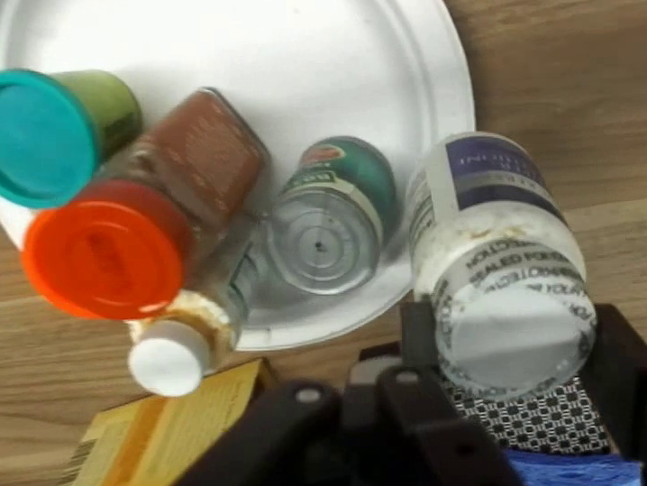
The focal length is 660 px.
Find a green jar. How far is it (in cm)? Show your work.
Position in the image: (333, 216)
Edges: (284, 186), (382, 251)
Span in the image = sqrt((382 - 284)^2 + (251 - 186)^2) = 118 px
Actual span ≈ 4.4 cm
Depth = focal length * actual span / span in the image = 660 * 4.4 / 118 = 24.6 cm
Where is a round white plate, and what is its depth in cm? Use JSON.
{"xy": [243, 26], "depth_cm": 27.1}
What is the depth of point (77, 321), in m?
0.353
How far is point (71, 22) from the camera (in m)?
0.271
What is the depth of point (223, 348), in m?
0.253
